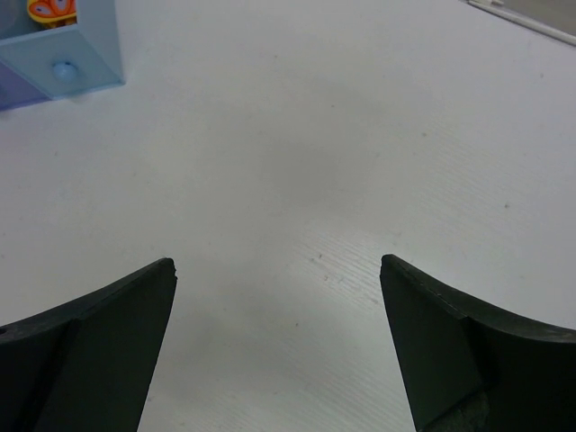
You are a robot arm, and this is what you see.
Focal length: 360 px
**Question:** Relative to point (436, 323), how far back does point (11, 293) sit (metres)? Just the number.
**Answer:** 0.211

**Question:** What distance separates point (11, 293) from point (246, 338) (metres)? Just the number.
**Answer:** 0.209

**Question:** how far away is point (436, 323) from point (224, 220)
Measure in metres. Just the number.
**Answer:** 0.238

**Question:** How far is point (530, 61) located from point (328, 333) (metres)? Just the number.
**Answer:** 0.312

